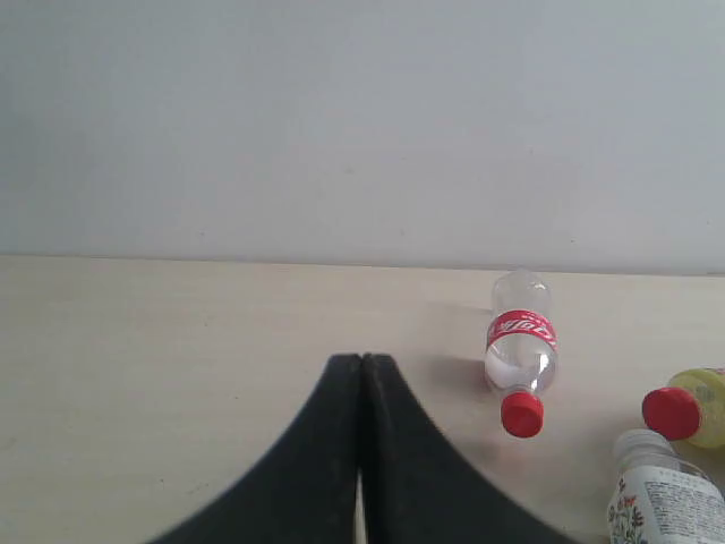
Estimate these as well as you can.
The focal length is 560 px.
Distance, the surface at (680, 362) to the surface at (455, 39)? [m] 0.431
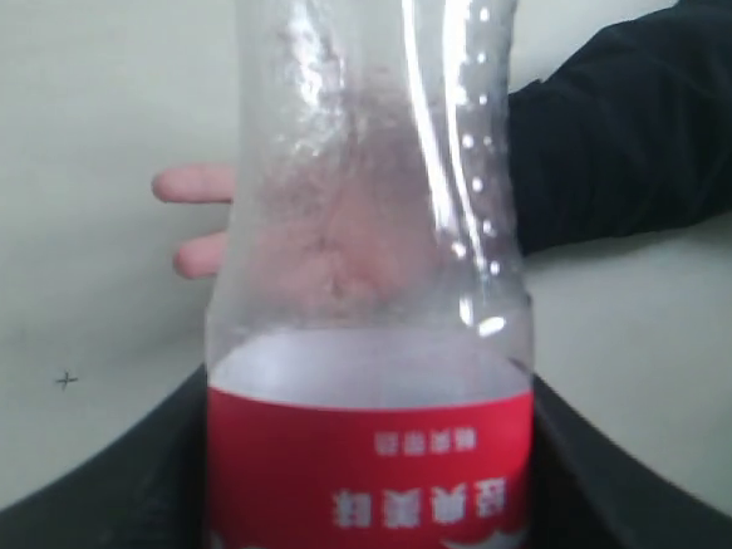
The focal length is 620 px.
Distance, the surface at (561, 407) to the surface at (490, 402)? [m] 0.020
